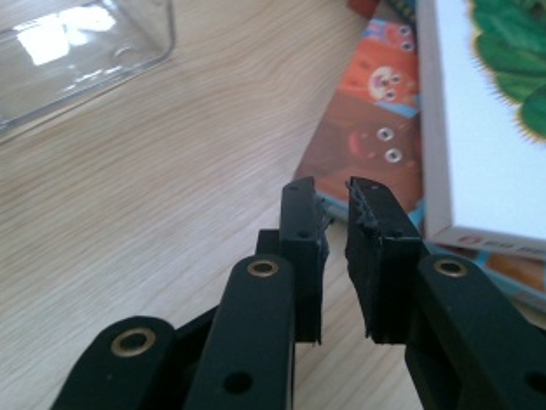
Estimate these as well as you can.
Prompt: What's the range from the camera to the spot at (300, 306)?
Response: The spot at (300, 306) sits about 8.0 centimeters away.

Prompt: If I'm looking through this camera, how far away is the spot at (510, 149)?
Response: Roughly 12.4 centimeters.

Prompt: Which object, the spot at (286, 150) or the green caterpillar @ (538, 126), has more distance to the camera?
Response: The more distant is the spot at (286, 150).

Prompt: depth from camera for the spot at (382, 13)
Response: Maybe 17.5 centimeters.

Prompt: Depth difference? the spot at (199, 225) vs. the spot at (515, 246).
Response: Roughly 2.4 centimeters farther from the camera.

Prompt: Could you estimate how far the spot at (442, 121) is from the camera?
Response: 13.0 centimeters from the camera.

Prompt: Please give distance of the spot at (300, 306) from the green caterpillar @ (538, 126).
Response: Close to 11.4 centimeters.

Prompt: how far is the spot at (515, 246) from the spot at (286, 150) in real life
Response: They're about 9.3 centimeters apart.

